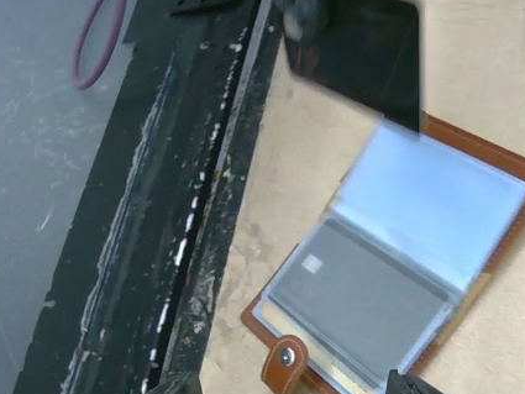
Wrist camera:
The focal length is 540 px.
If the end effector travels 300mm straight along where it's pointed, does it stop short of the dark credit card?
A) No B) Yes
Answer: A)
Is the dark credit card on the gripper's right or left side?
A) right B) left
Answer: A)
